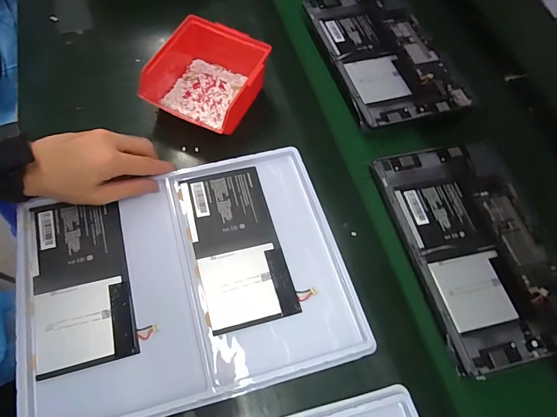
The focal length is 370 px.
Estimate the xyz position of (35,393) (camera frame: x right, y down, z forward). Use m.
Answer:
(-0.215, 0.164, 0.306)

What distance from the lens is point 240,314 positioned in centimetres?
36.3

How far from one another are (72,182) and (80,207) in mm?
48

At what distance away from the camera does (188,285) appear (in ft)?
1.21

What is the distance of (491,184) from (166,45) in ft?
1.43

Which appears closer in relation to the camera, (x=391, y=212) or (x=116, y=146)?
(x=116, y=146)

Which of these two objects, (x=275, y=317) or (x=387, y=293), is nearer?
(x=275, y=317)

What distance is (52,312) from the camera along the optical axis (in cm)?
33.6

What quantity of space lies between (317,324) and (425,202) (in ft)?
0.67

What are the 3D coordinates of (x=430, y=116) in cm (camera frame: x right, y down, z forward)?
(19.6, -12.1, 50.3)

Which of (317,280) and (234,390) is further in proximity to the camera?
(317,280)

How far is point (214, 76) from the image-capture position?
504 mm

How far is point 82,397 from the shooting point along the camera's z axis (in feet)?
1.01

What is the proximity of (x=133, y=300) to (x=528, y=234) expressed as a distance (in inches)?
17.58

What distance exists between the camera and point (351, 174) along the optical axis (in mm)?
453

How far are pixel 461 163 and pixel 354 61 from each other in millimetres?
199

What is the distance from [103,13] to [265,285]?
50.1 centimetres

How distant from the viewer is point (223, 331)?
35.5cm

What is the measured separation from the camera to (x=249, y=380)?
33.3cm

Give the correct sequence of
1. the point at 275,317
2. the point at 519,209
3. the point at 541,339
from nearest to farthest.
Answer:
the point at 275,317 < the point at 541,339 < the point at 519,209

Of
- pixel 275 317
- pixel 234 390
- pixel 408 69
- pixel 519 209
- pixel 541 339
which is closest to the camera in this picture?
pixel 234 390

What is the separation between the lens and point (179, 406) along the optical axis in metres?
0.32

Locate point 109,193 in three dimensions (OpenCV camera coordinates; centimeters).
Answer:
(-17.7, -1.6, 37.0)
